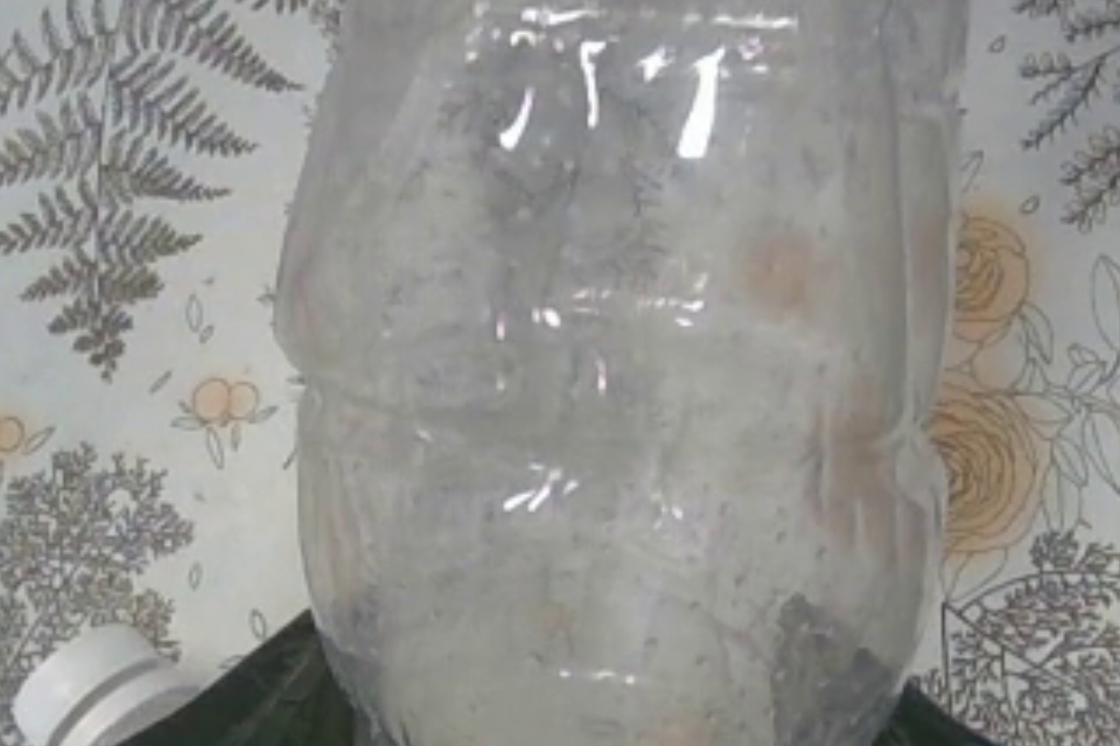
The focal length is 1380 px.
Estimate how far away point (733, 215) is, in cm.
12.3
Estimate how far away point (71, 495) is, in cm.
32.1
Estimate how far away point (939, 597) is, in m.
0.28
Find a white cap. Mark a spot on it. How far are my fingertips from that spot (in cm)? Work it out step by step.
Where the fingertips would meet: at (579, 634), depth ≈ 14.9 cm
White cap: at (110, 684), depth ≈ 26.3 cm
Forward = object depth - fingertip depth = 26.3 - 14.9 = 11.4 cm
Right of the fingertips ≈ -9.1 cm
Down from the fingertips ≈ 2.4 cm
Straight-line distance = √(forward² + right² + down²) = √(11.4² + (-9.1)² + 2.4²) = 14.8 cm
